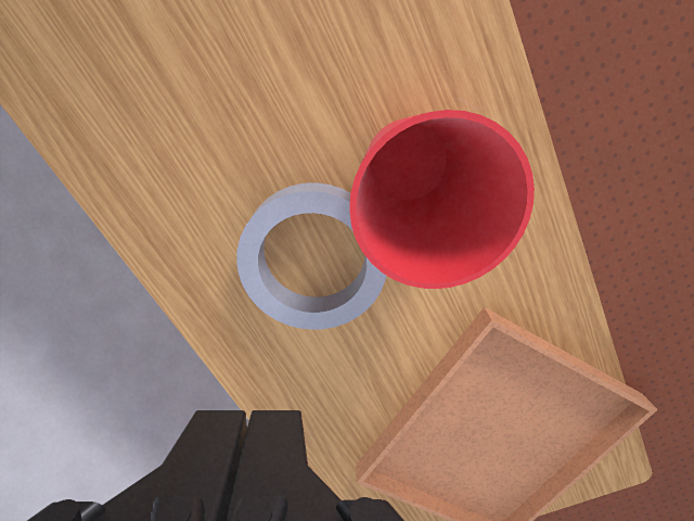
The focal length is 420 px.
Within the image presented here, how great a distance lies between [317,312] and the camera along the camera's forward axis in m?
0.31

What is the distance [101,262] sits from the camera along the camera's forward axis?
0.71 metres

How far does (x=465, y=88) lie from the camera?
27.0cm

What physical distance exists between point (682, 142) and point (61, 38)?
16.07 inches

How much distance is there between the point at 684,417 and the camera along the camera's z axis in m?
0.38

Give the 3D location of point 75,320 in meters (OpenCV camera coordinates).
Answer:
(-0.393, 0.087, 0.607)

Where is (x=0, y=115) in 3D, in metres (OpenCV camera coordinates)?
(-0.555, -0.232, 0.671)

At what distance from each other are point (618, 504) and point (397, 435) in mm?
261

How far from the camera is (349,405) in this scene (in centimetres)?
37.3

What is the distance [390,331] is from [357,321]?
29mm

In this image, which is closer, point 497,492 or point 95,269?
point 497,492

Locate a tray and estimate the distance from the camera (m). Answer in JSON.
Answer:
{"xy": [500, 428], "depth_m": 0.381}

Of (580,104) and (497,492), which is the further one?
(497,492)

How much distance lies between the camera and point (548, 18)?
255 millimetres

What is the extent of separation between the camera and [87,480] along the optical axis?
510 mm

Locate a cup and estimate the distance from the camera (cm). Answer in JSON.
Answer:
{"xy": [441, 199], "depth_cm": 27.4}

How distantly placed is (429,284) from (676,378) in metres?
0.31

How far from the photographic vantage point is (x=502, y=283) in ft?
1.07

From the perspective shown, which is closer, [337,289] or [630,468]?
[337,289]
